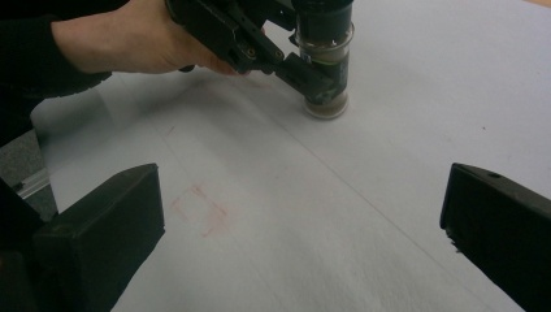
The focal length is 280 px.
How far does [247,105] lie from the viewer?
280 mm

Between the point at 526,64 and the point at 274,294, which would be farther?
the point at 526,64

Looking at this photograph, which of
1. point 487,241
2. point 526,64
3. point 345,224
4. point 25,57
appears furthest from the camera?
point 526,64

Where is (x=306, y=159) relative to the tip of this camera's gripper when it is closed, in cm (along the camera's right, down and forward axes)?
(1.7, -0.4, 12.3)

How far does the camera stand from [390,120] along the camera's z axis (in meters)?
0.245

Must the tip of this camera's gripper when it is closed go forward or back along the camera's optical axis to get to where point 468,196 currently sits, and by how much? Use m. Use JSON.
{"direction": "back", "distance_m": 0.032}

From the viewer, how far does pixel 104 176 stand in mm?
257

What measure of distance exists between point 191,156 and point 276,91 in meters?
0.105

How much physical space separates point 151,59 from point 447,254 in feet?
0.829

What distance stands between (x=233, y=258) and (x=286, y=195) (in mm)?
60

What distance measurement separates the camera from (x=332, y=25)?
0.180m

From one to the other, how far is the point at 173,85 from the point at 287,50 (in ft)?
0.441

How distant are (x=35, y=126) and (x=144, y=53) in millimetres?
194

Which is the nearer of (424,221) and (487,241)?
(487,241)

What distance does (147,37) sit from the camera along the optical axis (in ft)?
0.697

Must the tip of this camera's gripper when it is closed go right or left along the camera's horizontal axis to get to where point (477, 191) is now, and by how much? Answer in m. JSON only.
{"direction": "right", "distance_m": 0.047}

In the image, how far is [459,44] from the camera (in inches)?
11.15

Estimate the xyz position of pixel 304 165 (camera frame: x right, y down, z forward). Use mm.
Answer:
(24, 8, 232)

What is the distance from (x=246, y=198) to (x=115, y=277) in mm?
158

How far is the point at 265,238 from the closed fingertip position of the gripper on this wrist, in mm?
107

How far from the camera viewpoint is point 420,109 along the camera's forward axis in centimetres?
24.6

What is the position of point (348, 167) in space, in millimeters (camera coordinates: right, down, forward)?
(59, 9, 226)

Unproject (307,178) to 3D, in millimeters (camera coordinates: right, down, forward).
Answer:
(26, 18, 225)

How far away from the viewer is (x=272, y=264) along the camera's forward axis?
19.2cm

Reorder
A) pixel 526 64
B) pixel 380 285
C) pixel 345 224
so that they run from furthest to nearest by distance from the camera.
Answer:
1. pixel 526 64
2. pixel 345 224
3. pixel 380 285

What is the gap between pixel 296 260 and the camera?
0.191 meters

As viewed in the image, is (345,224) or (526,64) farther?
(526,64)
